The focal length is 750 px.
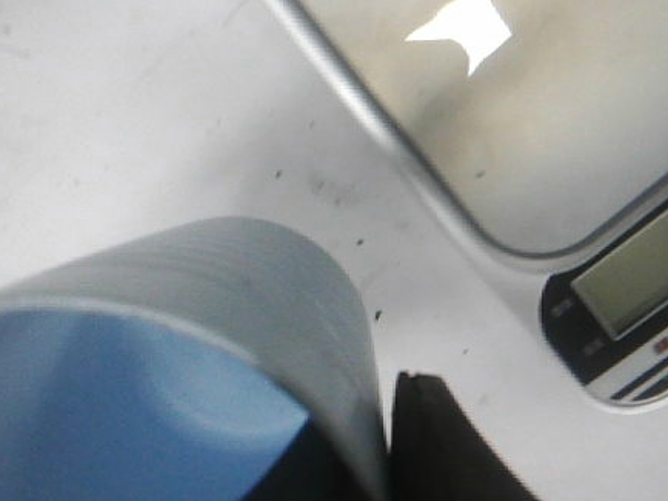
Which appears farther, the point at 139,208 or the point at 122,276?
the point at 139,208

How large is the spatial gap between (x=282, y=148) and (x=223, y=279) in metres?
0.07

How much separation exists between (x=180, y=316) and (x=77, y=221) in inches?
4.35

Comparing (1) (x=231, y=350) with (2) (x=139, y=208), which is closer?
(1) (x=231, y=350)

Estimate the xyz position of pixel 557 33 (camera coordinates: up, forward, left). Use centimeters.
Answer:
(4.9, 16.9, -5.1)

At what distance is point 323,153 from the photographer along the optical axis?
0.22m

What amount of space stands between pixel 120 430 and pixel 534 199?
112 mm

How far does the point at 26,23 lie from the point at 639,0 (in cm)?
16.1

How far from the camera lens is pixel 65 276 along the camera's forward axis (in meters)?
0.19

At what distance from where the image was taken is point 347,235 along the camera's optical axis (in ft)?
0.72

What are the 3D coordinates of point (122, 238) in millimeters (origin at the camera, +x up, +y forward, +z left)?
(4, 227, 62)

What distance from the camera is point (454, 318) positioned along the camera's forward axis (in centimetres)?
22.2

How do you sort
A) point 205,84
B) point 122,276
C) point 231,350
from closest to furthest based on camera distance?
point 231,350, point 122,276, point 205,84

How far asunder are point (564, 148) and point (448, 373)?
0.268ft

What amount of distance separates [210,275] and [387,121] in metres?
0.06

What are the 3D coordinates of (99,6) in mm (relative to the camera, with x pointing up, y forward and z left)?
(67, 215, 64)

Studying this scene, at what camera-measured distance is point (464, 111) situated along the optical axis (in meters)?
0.17

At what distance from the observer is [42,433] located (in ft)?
0.53

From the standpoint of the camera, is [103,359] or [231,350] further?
[103,359]

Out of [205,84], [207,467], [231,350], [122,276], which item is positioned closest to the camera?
[231,350]

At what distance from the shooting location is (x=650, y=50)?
0.552ft

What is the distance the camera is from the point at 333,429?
10.0cm

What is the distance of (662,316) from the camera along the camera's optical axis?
7.70 inches
